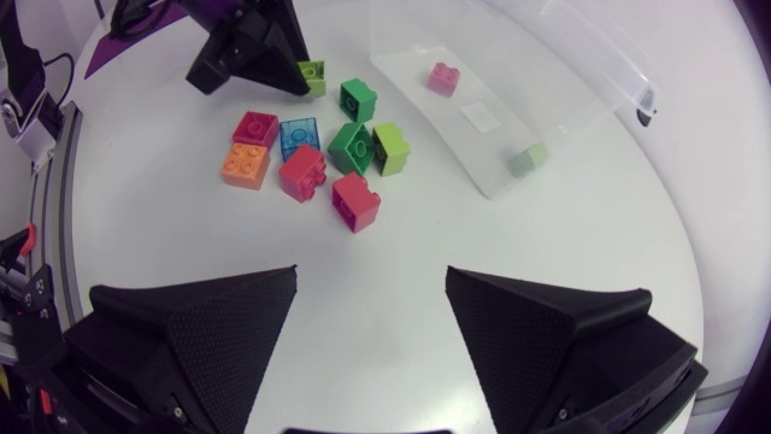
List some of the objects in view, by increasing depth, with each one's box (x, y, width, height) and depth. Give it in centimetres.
1. red toy block: [332, 172, 49, 61], 18.4 cm
2. red toy block: [278, 143, 48, 60], 18.8 cm
3. orange toy block: [220, 143, 50, 46], 19.9 cm
4. blue translucent toy block: [279, 118, 41, 44], 21.7 cm
5. red toy block: [233, 112, 45, 37], 22.0 cm
6. pale green toy block: [526, 143, 23, 25], 23.0 cm
7. clear plastic container: [370, 0, 287, 199], 25.3 cm
8. pink toy block: [428, 63, 32, 33], 27.7 cm

